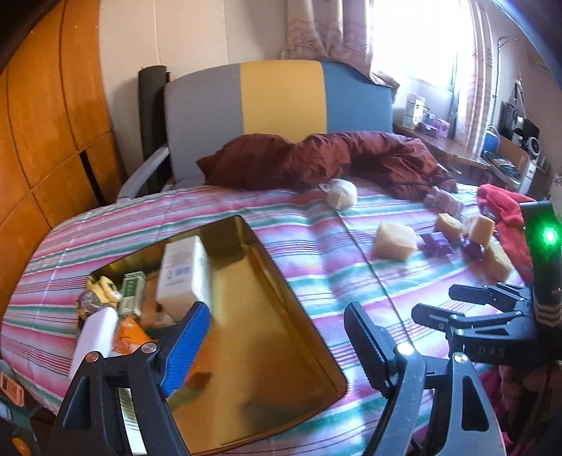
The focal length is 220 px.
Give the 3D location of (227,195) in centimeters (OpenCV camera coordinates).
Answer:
(-10.5, -10.5, 44.5)

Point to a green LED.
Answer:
(549, 236)

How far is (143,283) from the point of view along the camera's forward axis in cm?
26.2

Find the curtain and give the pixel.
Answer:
[326,27]

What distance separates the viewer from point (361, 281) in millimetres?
274

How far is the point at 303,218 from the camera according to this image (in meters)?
0.390

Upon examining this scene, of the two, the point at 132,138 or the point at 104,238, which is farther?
the point at 132,138

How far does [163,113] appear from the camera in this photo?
0.821 m

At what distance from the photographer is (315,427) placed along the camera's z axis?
149mm

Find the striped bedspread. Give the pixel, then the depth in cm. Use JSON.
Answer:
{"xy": [305, 246], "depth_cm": 33.2}

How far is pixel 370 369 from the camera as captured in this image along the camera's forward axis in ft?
0.233

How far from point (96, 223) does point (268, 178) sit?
470mm

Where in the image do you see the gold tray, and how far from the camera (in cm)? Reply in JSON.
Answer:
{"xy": [266, 333], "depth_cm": 23.4}

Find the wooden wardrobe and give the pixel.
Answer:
[46,122]

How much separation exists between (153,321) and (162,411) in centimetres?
22.0

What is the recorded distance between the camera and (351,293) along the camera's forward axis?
265 mm

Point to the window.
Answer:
[417,46]

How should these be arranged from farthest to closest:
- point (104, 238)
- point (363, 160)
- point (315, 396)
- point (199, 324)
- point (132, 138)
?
1. point (132, 138)
2. point (363, 160)
3. point (104, 238)
4. point (315, 396)
5. point (199, 324)

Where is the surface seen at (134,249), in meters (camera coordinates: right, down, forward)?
(-0.266, 0.009, 0.343)

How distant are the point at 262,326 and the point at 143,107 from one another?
1.161 m

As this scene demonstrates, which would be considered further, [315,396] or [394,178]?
[394,178]

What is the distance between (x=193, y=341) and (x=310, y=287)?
0.666ft

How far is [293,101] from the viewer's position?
0.794 m
